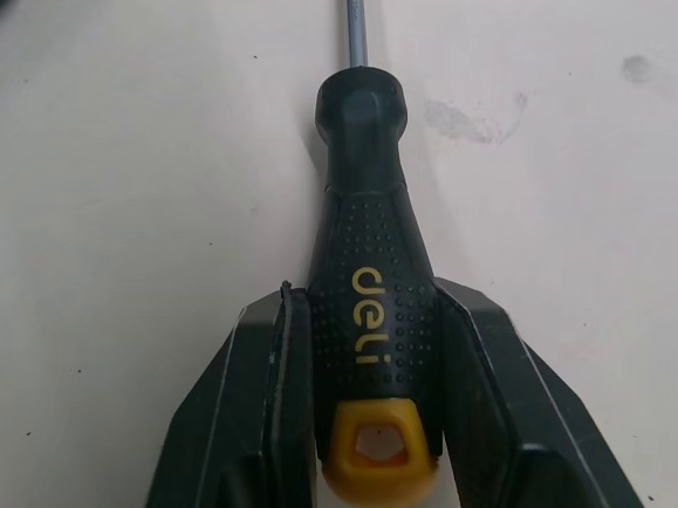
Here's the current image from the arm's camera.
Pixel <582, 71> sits 4.6 in from the camera.
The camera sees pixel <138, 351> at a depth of 3.7 in.
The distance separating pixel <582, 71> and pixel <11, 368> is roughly 5.9 in.
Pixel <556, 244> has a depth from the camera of 4.1 in.
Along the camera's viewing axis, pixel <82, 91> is 4.5 in out.
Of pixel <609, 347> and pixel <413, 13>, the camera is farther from pixel <413, 13>.
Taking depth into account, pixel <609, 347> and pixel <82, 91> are 5.4 in apart.
